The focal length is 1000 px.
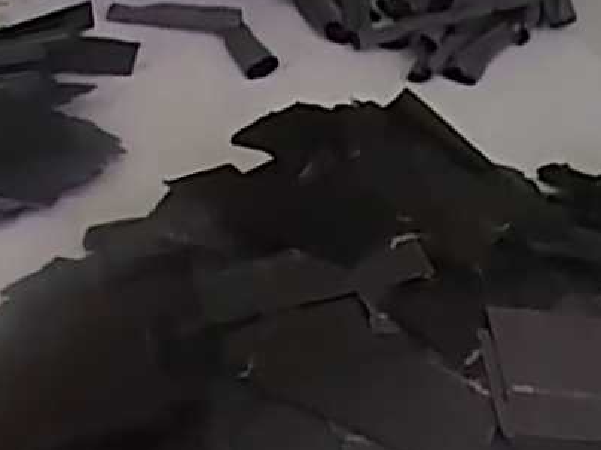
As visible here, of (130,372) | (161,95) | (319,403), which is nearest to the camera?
(319,403)

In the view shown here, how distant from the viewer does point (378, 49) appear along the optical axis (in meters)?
1.119

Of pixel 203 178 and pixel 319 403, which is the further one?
pixel 203 178

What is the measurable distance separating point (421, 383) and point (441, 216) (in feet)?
0.391

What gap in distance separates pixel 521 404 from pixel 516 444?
0.019m

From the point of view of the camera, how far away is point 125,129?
0.926 meters

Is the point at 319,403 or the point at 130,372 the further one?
the point at 130,372

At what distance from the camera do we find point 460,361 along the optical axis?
1.548 feet

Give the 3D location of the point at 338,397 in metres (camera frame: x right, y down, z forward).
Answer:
(0.016, 0.077, 0.455)

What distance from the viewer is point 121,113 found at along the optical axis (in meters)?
0.924

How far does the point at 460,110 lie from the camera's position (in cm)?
105.4

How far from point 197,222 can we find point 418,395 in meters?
0.210

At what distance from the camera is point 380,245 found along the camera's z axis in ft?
1.734

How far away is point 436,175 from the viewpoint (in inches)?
24.04

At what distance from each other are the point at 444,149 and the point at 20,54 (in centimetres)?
43.8

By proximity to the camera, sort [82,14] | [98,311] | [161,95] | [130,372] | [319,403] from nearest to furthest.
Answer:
[319,403], [130,372], [98,311], [82,14], [161,95]

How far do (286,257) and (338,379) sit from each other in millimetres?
97

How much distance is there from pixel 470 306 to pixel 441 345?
1.18 inches

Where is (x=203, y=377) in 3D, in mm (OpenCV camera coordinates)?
(-48, 74, 487)

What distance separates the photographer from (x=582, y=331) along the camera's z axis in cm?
50.2

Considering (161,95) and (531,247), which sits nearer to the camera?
(531,247)

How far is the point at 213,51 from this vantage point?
3.621 feet

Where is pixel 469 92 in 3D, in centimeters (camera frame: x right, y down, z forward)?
(17.9, -14.2, 107.6)
